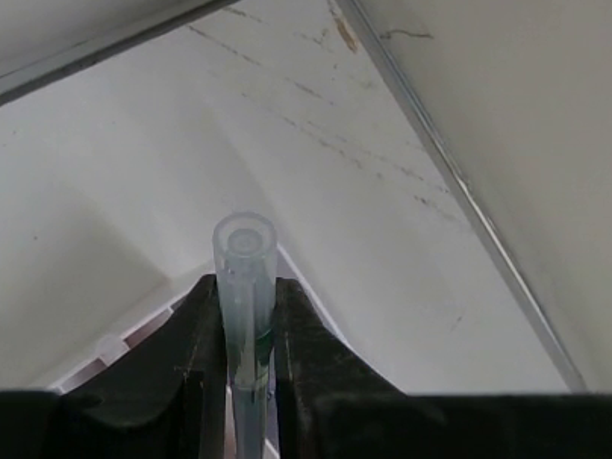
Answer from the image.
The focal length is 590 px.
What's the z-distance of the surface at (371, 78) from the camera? 47.5 cm
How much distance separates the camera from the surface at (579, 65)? 40.3 cm
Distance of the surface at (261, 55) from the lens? 42.7 cm
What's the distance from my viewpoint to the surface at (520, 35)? 42.1 cm
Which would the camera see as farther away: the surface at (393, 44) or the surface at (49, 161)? the surface at (393, 44)
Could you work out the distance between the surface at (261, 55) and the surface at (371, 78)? 9.7 cm
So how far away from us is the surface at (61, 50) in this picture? 37.1 cm
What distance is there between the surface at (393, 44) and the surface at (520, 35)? 11.3 cm
